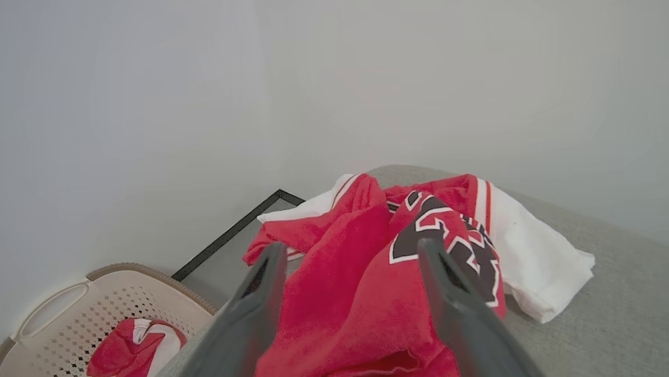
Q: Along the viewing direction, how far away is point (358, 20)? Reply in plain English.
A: From the viewpoint of this photo, point (358, 20) is 46.6 centimetres away.
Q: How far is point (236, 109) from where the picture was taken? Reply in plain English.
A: The distance between the lens and point (236, 109) is 63.0 centimetres.
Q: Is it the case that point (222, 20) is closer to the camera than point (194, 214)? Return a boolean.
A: true
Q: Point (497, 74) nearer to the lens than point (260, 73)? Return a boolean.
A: true
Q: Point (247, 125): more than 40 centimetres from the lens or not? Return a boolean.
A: true
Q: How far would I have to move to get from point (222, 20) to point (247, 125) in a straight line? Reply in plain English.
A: As the crow flies, point (222, 20) to point (247, 125) is 19.9 centimetres.
